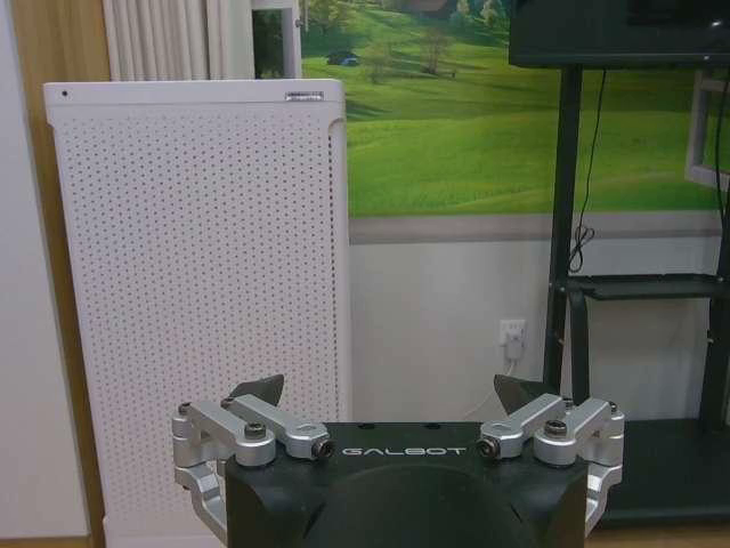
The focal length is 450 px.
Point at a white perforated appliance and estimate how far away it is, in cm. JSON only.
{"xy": [200, 285], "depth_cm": 89.3}
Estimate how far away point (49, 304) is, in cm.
92.2
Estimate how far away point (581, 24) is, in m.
1.035
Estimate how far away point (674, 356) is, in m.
1.472
